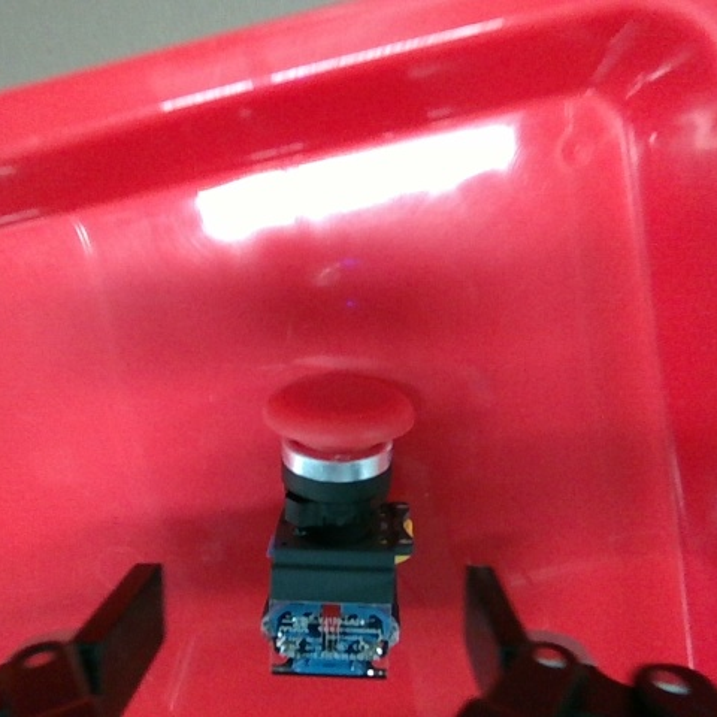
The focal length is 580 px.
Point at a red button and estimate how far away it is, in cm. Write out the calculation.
Position in the image: (338, 411)
Opposite edges: (265, 413), (413, 413)
Size in pixels = 413 − 265 = 148 px
True size ≈ 4.0 cm
Depth = focal length × true size ÷ size in pixels = 580 × 4.0 ÷ 148 = 15.7 cm
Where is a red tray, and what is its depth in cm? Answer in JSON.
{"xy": [523, 215], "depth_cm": 15.5}
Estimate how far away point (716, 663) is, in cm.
17.8
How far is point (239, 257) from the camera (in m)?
0.159
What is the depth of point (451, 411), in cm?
16.7
